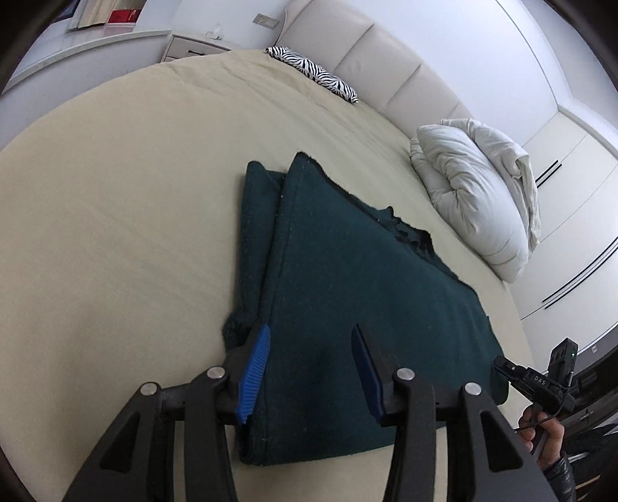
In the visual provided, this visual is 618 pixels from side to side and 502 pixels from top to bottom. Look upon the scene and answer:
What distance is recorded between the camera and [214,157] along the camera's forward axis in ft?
0.619

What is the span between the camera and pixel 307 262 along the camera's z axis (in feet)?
0.538

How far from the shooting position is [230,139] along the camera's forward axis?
0.717ft

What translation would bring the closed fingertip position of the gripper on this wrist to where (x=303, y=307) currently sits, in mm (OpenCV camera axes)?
(-3, -12, 14)

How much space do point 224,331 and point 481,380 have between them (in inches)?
13.11

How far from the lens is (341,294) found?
170 millimetres

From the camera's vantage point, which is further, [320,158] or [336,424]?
[320,158]

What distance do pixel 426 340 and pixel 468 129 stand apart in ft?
2.891

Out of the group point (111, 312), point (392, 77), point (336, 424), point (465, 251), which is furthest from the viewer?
point (392, 77)

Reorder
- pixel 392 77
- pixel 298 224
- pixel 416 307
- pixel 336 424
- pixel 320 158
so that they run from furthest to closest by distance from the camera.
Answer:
pixel 392 77 > pixel 320 158 > pixel 416 307 > pixel 298 224 > pixel 336 424

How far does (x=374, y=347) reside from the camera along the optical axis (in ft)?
0.321

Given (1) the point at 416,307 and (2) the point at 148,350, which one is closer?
(2) the point at 148,350

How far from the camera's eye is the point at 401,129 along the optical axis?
1.424 metres

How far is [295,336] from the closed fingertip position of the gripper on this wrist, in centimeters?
0.8

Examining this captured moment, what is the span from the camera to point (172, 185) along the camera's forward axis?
0.479ft

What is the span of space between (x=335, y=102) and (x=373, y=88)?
773mm

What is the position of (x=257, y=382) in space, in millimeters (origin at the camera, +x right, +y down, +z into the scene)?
(-21, 45, 86)

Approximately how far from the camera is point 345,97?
1.011m

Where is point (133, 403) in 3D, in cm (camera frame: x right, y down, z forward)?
(-5.9, 4.5, 5.4)

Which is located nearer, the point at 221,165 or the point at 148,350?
the point at 148,350

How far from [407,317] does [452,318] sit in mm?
111

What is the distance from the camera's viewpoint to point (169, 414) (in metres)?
0.061

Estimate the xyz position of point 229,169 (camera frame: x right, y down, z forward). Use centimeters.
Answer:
(-7.1, -9.0, 19.1)

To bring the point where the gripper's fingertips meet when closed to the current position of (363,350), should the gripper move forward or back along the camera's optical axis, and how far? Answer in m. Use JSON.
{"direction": "back", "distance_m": 0.033}

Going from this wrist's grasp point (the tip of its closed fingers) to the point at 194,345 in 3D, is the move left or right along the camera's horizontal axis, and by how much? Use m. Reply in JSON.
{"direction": "left", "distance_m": 0.057}

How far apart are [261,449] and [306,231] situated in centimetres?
14.6

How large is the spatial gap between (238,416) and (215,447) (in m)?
0.018
